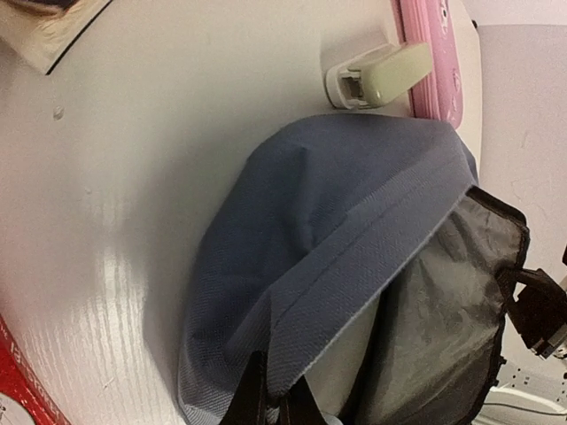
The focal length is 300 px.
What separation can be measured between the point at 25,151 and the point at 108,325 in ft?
0.250

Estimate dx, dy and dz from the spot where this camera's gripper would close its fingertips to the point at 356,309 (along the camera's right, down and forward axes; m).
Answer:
(0.023, -0.022, -0.012)

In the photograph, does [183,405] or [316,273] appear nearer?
[316,273]

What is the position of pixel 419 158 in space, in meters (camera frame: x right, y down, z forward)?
(0.063, -0.021, 0.121)

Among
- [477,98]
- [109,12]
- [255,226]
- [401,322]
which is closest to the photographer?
[109,12]

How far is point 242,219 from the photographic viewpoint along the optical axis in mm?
139

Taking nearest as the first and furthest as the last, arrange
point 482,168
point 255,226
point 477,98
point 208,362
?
point 208,362, point 255,226, point 477,98, point 482,168

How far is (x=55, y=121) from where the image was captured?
0.275 ft

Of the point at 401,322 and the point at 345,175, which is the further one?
the point at 401,322

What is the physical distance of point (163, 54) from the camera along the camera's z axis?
0.107m

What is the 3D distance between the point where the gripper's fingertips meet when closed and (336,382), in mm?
198

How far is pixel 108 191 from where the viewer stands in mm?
102

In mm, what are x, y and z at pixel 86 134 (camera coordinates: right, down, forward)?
(-69, -27, 93)

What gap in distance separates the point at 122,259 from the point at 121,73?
7.3 centimetres

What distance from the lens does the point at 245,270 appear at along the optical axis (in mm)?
134

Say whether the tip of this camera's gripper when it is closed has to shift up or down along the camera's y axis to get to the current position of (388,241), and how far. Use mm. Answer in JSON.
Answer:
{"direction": "up", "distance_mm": 41}

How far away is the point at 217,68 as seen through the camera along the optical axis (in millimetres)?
125

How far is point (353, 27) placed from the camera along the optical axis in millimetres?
188

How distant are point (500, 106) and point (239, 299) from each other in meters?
0.769

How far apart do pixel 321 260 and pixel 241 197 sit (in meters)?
0.060

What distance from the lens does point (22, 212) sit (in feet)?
0.262

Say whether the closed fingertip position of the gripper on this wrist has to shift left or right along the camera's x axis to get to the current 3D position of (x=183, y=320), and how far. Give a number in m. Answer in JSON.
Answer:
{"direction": "left", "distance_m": 0.043}

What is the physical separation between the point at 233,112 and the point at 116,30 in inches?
2.56

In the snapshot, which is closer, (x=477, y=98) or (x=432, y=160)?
(x=432, y=160)

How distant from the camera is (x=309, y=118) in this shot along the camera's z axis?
16.4cm

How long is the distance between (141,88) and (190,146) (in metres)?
0.033

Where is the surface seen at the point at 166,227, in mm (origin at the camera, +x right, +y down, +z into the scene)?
(-46, 8, 122)
